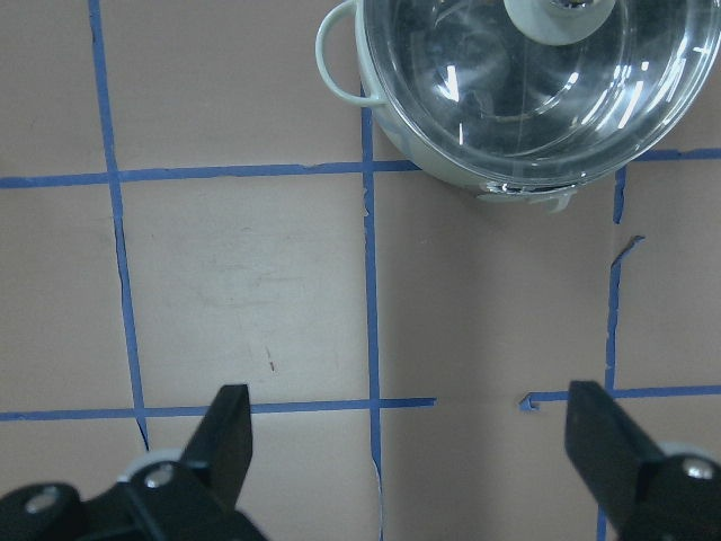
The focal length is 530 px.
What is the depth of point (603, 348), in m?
0.528
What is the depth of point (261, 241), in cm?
50.5
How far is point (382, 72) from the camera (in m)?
0.350
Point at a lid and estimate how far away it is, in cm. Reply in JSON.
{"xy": [526, 113], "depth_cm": 43.7}
